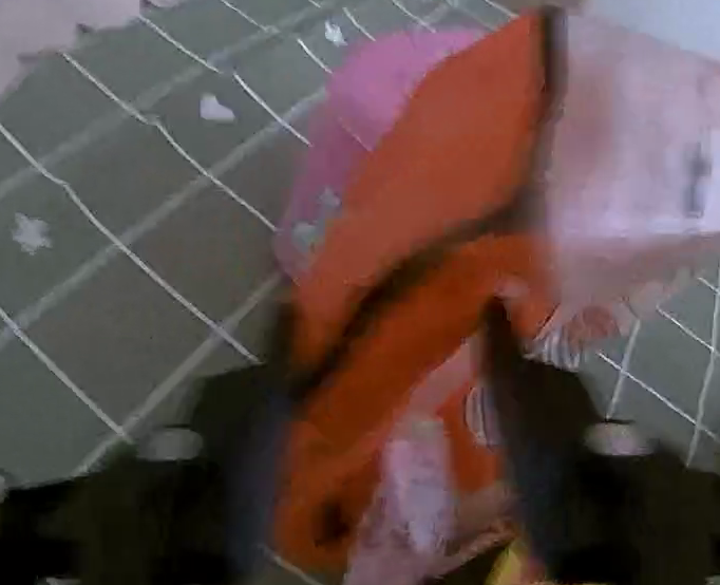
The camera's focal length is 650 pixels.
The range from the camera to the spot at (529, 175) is 84 millimeters.
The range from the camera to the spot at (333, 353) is 107 millimeters.
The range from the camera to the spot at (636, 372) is 274 millimeters.
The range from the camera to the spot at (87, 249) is 213 millimeters.
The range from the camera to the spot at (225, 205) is 246 millimeters.
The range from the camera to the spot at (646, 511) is 68 millimeters.
